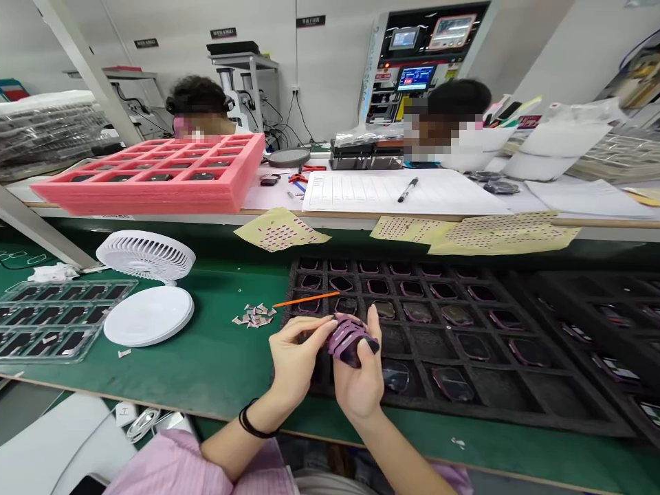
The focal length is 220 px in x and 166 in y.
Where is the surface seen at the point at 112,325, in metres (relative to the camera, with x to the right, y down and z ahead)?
(-0.408, 0.198, 0.335)

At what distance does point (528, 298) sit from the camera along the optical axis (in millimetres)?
519

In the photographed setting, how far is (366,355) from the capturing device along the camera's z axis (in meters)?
0.247

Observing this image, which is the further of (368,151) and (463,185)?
(368,151)

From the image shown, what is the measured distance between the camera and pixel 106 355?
1.054ft

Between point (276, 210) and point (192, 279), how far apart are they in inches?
13.70

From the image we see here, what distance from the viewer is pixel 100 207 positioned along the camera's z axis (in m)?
0.289

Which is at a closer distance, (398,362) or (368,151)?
(398,362)

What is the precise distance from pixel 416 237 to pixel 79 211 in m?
0.587

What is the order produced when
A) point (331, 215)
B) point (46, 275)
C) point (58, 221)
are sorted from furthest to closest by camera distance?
point (58, 221) > point (46, 275) > point (331, 215)

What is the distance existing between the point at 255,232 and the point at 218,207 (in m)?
0.103

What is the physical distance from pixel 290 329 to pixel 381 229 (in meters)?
0.259

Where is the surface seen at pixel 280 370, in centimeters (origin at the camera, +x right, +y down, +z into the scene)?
(-5.8, 19.2, 25.0)

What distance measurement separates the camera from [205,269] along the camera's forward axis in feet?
1.847

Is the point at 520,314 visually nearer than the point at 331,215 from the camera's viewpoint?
No

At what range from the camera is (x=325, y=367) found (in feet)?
1.057

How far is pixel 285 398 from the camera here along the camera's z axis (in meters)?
0.231

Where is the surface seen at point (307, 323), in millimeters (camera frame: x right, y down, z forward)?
(-29, 127, 275)

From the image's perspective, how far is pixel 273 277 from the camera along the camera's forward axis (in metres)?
0.544

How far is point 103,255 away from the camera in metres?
0.312

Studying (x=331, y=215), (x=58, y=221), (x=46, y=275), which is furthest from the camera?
(x=58, y=221)

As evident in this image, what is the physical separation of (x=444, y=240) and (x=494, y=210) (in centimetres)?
8.5

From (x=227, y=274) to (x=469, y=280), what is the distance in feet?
1.843
